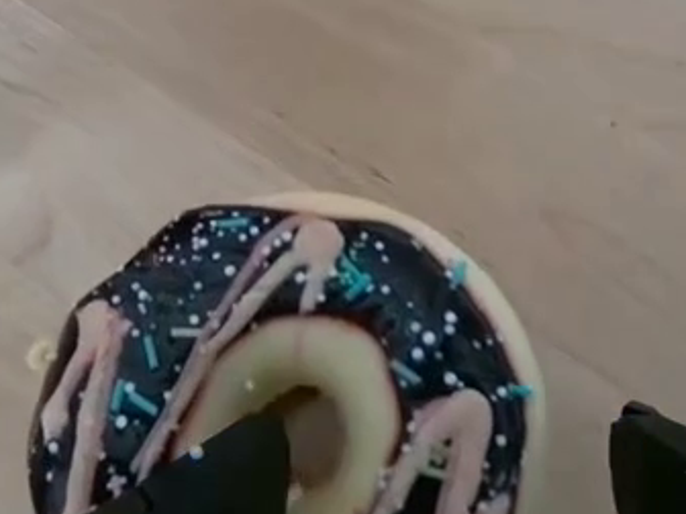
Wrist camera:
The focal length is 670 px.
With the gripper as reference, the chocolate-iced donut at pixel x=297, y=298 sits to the left.
